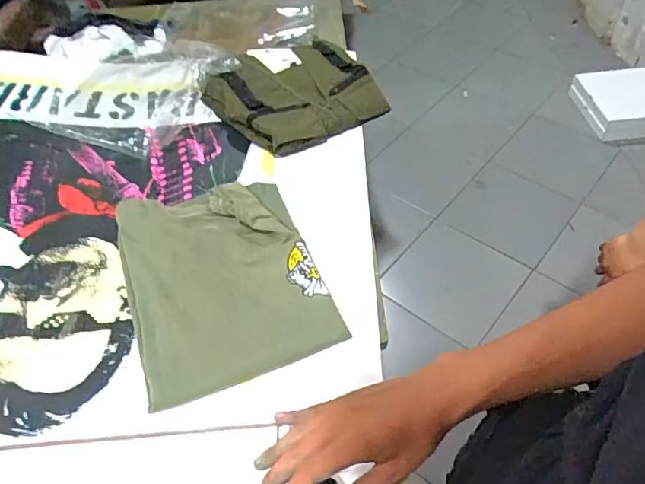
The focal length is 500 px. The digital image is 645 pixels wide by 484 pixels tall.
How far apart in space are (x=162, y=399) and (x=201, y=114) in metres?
0.49

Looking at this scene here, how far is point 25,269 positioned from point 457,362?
0.55 meters

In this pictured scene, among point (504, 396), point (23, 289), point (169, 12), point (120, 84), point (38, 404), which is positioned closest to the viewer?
point (504, 396)

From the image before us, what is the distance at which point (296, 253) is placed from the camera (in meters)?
0.62

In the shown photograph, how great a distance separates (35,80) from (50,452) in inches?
29.03

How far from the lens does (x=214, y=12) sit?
108.5 cm

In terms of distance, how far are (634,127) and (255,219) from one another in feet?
6.42

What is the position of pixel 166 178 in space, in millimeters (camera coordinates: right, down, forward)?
(-235, -96, 776)

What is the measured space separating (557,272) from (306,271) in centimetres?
128.6

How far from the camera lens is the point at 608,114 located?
2035mm

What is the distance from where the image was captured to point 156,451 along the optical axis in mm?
471

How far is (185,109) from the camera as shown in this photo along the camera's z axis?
851mm

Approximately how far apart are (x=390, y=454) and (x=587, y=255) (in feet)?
4.92

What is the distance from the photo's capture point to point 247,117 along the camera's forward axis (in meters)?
0.77

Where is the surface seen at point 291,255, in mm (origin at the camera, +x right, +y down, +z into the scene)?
(-37, 16, 621)

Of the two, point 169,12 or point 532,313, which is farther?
point 532,313

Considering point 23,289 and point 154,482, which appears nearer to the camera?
point 154,482

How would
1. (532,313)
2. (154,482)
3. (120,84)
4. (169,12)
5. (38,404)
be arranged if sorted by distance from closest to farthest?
(154,482), (38,404), (120,84), (169,12), (532,313)

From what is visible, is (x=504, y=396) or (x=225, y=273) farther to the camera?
(x=225, y=273)

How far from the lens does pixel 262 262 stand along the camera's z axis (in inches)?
24.36

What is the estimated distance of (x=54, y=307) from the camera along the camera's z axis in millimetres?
633

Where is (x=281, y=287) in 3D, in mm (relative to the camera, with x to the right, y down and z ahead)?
(-47, 53, 595)

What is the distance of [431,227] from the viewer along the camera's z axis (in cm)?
178.5
